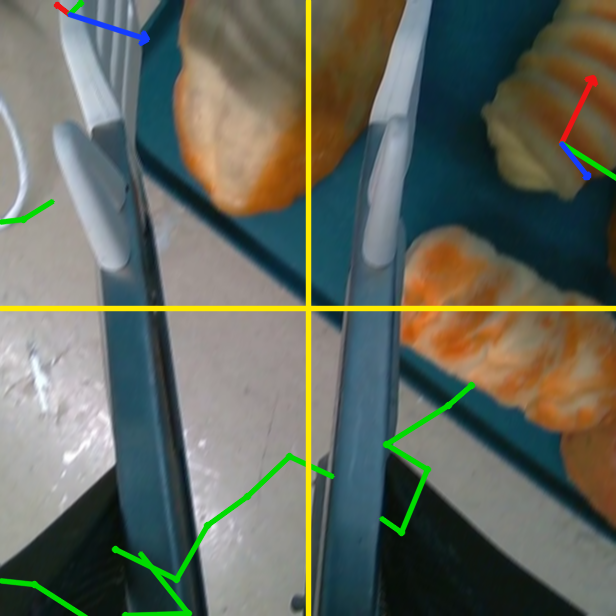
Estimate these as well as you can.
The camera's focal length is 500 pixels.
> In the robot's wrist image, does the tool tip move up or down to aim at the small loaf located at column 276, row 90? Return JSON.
{"result": "up"}
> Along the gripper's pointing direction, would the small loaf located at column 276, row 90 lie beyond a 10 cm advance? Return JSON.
{"result": true}
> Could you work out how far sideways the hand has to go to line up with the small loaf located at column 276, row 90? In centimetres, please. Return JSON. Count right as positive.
{"right_cm": 0.6}
